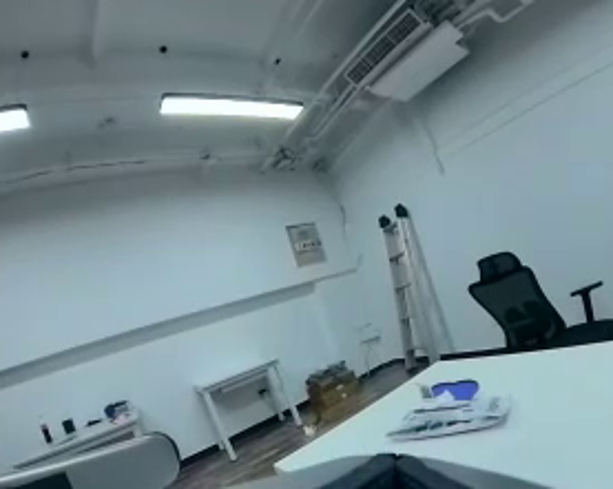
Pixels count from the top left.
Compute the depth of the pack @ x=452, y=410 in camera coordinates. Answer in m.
roughly 0.462 m
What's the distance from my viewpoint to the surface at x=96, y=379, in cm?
roughly 287.1 cm
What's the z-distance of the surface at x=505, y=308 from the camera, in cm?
roughly 176.6 cm
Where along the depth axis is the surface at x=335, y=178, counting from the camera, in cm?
roughly 460.5 cm
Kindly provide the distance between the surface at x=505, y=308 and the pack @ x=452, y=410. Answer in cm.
roughly 163.2 cm
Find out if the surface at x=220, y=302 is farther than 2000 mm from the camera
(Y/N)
Y
